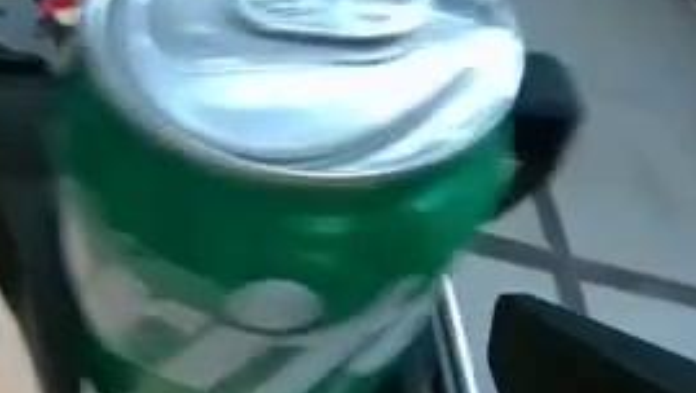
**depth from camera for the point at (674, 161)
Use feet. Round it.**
9ft

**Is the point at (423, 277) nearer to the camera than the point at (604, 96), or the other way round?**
the point at (423, 277)

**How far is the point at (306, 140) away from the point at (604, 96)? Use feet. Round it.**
9ft

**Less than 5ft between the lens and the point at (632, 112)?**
no

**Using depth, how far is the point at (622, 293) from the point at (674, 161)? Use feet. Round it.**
2ft

